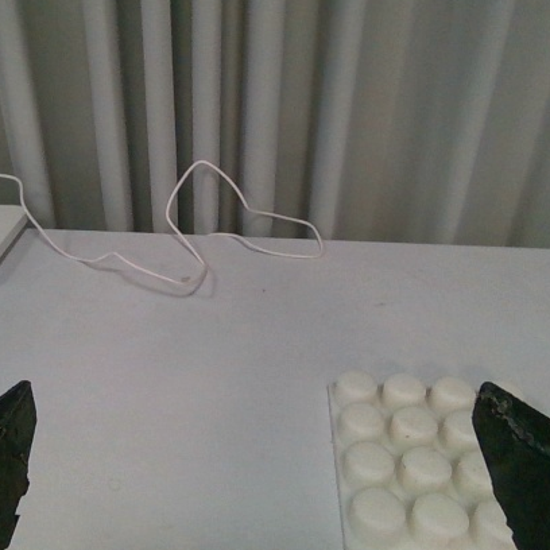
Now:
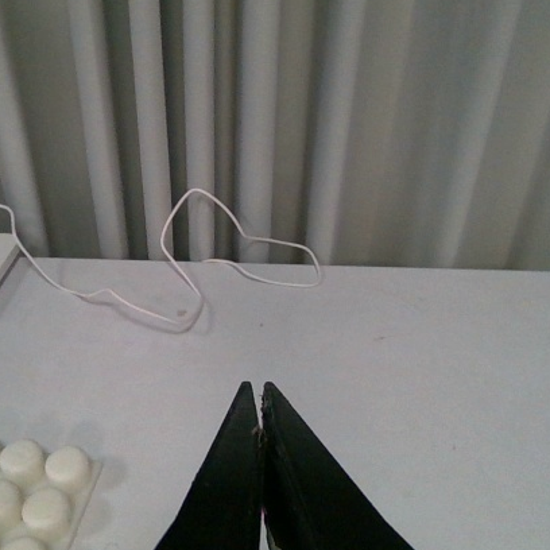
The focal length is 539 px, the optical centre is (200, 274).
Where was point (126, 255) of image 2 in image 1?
[131, 228]
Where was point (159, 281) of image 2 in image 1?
[164, 250]
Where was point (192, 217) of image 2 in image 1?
[197, 190]
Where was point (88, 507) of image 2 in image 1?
[91, 448]
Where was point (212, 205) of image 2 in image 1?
[217, 178]
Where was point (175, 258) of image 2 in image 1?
[180, 229]
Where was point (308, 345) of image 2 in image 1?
[309, 310]
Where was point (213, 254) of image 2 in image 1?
[217, 228]
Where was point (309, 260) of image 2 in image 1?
[311, 235]
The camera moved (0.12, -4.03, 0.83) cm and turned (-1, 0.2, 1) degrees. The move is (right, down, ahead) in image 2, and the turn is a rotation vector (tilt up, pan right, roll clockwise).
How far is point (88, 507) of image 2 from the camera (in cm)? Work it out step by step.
Match in image 1: (91, 448)
Lens distortion: small
Without the rotation = (91, 448) rotated by (1, -0.2, -1) degrees = (93, 440)
Parallax in y = 440 - 507 = -67 px
Pixels from centre = 440 - 274 = 166 px
Depth = (focal length * move down - pixels from centre * move ahead) / parallax = (539 * (-4.03) - 166 * 0.83) / (-67) = (-2172.17 - 137.78) / (-67) = -2309.95 / (-67) = 34.5 cm
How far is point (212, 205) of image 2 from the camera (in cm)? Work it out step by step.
Match in image 1: (217, 178)
Lens distortion: small
Without the rotation = (217, 178) rotated by (1, -0.2, -1) degrees = (213, 168)
Parallax in y = 168 - 205 = -37 px
Pixels from centre = 168 - 274 = -106 px
Depth = (focal length * move down - pixels from centre * move ahead) / parallax = (539 * (-4.03) - (-106) * 0.83) / (-37) = (-2172.17 - (-87.98)) / (-37) = -2084.19 / (-37) = 56.3 cm
